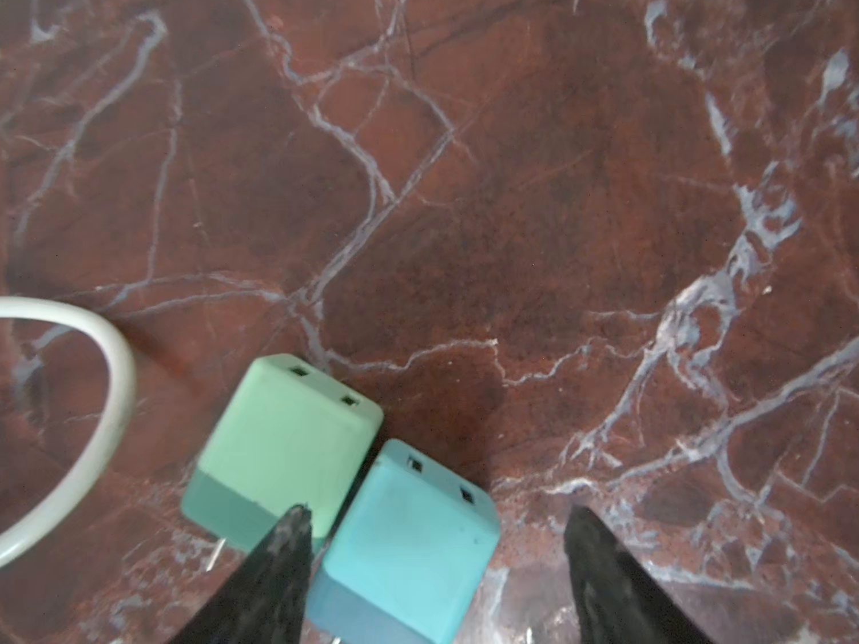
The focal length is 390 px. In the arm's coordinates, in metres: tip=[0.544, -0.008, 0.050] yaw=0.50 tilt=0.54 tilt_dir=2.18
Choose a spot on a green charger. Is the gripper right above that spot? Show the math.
Green charger: at (286, 449)
Spot straight below the gripper: (432, 501)
Error right in the image ≈ -0.040 m
Error up in the image ≈ 0.014 m
Image right, in the arm's axes = (cos(yaw), sin(yaw)) = (cos(0.50), sin(0.50)) = (0.878, 0.479)
Image up, in the arm's axes = (-sin(yaw), cos(yaw)) = (-0.479, 0.878)
Move = error right × image right + error up × image up = -0.040 × (0.878, 0.479) + 0.014 × (-0.479, 0.878) = (-0.042, -0.007) m
Target = tip + move = (0.544, -0.008) + (-0.042, -0.007) = (0.502, -0.015) m
Length of the move = √((-0.042)² + (-0.007)²) = 0.043 m
Lined up (within 0.02 m)? 0.043 ≥ 0.02, so no
